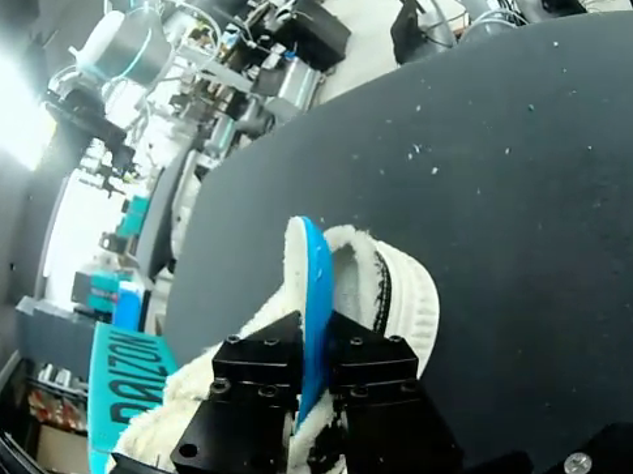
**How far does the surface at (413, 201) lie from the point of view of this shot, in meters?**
about 0.167m

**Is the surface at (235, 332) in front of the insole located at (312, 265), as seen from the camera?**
no

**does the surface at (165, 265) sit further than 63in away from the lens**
no

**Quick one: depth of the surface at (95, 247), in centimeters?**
about 366.8cm

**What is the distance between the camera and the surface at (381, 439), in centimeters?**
about 5.4cm

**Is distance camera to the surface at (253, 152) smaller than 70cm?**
yes

